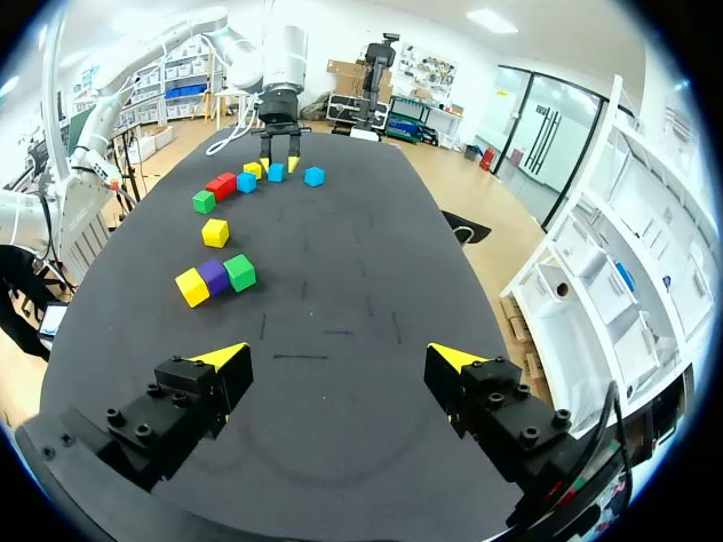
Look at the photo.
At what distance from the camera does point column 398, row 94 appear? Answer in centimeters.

355 centimeters.

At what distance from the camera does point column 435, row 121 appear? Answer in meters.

3.98 meters.

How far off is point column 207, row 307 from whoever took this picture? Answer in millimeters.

249 millimeters.

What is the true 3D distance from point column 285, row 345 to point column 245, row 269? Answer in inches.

4 inches.

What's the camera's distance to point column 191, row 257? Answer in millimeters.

289 millimeters.

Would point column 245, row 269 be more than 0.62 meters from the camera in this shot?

Nope.

